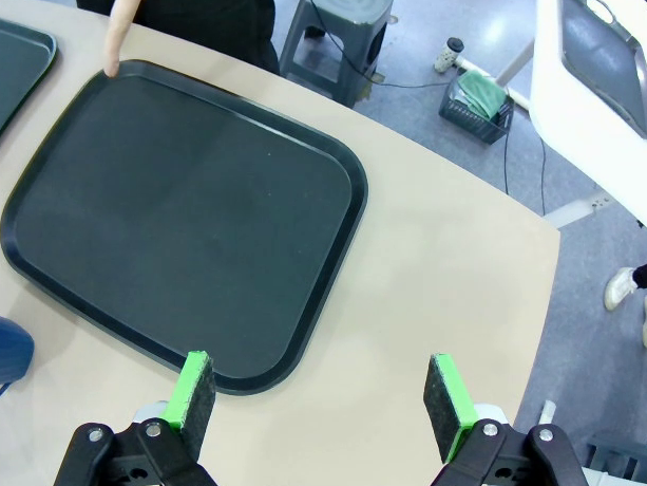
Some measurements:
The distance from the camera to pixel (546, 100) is 48.1 cm.
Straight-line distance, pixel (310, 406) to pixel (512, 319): 23.7 cm.
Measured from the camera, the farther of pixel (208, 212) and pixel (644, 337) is pixel (644, 337).
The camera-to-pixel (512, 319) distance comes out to 38.3 cm.
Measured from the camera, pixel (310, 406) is 32.6 cm away.
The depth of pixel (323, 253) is 35.9 cm.
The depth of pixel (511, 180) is 147.9 cm.
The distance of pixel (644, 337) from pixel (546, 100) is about 174.9 cm.
